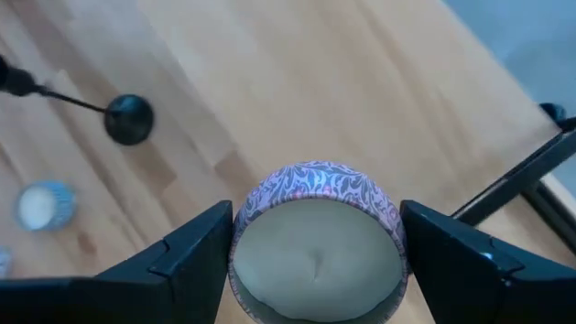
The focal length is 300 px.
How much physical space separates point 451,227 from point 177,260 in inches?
2.78

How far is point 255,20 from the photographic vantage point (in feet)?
0.793

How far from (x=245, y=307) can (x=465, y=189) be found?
0.613ft

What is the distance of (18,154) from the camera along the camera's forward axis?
0.418 meters

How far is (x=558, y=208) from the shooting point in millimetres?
325

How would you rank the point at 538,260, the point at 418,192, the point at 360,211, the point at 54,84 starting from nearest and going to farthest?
1. the point at 538,260
2. the point at 360,211
3. the point at 418,192
4. the point at 54,84

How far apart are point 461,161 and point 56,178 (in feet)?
1.599

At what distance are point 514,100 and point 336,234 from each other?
208 millimetres

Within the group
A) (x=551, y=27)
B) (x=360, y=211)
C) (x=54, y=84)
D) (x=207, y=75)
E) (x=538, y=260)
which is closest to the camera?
(x=538, y=260)

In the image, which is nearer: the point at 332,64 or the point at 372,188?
the point at 372,188

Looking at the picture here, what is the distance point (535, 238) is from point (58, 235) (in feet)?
1.983

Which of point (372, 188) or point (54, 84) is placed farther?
point (54, 84)

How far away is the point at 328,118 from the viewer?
22.9 cm

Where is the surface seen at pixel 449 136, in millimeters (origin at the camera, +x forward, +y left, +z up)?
(218, -121, 19)

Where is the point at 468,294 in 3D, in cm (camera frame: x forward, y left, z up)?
(6.9, -4.3, -3.1)

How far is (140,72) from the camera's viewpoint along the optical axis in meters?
0.408

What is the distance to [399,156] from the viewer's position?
0.221m

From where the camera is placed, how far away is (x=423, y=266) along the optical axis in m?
0.087

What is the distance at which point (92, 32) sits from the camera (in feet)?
1.383

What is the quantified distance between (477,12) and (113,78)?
1.225 meters

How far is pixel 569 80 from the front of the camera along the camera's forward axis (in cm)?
102.0

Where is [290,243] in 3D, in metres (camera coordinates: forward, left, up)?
(0.095, -0.001, -0.026)

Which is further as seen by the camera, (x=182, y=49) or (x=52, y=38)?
(x=52, y=38)
